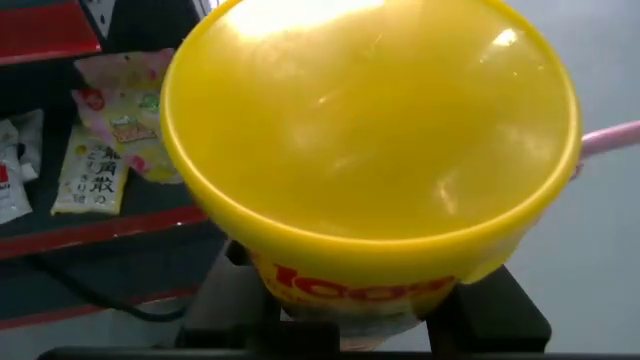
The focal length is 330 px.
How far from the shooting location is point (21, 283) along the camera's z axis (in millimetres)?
994

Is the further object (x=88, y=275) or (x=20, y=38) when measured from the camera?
(x=88, y=275)

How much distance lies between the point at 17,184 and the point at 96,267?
1.450 ft

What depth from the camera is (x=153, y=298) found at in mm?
971

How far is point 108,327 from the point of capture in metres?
1.002

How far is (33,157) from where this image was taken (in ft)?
2.246

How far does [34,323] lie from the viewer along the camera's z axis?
998 mm

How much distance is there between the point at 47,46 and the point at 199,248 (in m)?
0.797

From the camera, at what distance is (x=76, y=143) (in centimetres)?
68.3

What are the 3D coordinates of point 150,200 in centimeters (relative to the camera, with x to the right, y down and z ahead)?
(-33.3, 4.3, 65.1)

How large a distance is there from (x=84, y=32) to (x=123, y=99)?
0.879ft

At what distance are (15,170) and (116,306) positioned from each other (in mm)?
506

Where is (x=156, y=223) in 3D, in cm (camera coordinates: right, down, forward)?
(-32.3, 9.0, 65.4)

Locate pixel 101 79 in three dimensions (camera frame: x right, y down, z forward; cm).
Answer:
(-38.0, -17.4, 57.3)

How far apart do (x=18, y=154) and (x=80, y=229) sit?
0.211m

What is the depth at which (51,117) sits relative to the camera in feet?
2.454

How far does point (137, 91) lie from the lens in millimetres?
529

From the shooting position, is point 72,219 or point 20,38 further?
point 72,219

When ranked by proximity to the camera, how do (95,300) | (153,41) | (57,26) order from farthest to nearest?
(95,300)
(153,41)
(57,26)

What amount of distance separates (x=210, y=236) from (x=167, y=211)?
0.392 m

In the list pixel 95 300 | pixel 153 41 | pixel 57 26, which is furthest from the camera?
pixel 95 300

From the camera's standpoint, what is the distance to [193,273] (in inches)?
38.66
